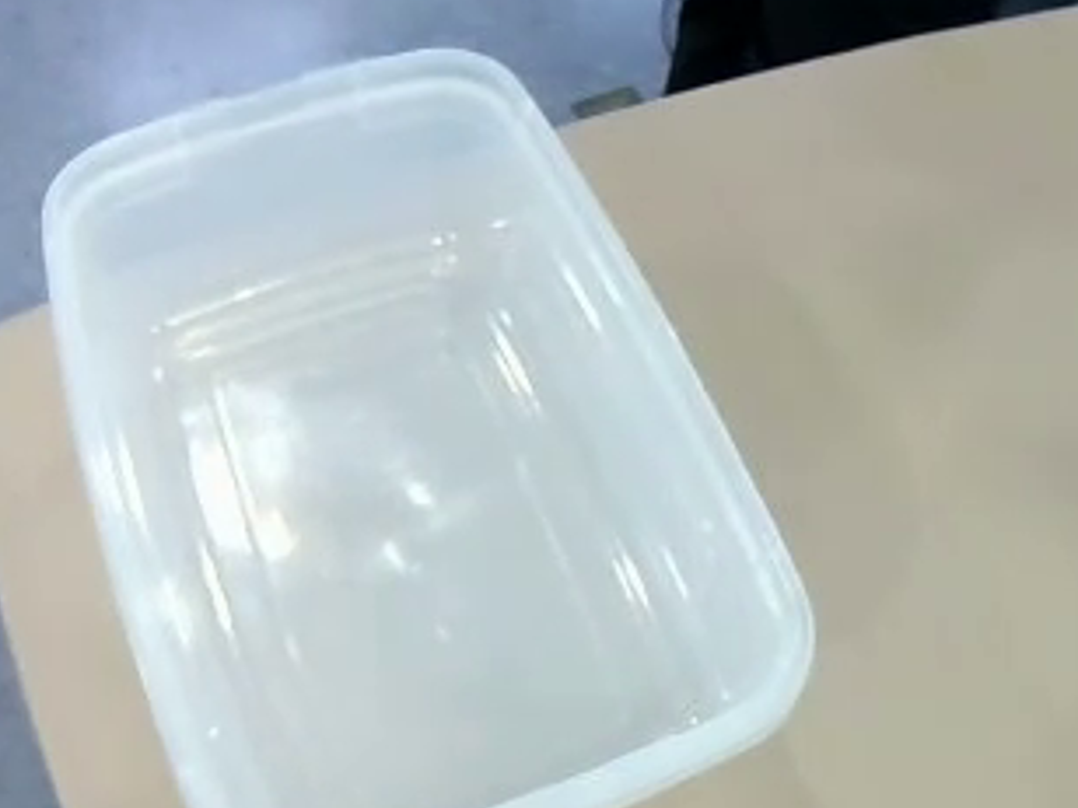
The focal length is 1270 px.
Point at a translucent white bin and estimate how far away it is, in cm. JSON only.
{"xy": [456, 585], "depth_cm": 51.6}
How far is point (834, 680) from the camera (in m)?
0.533
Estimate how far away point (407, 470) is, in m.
0.536
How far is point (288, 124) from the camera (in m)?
0.497
